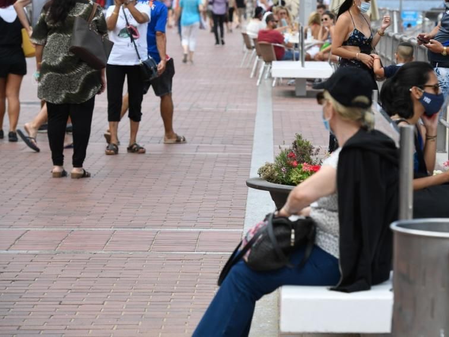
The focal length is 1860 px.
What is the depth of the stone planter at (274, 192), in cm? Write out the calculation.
Edges: (246, 180), (290, 191)
Actual size ≈ 25.1 cm
Size in the image = √((290 − 246)² + (191 − 180)²) = 45 px
Depth = focal length × actual size ÷ size in the image = 1860 × 25.1 ÷ 45 = 1037.5 cm
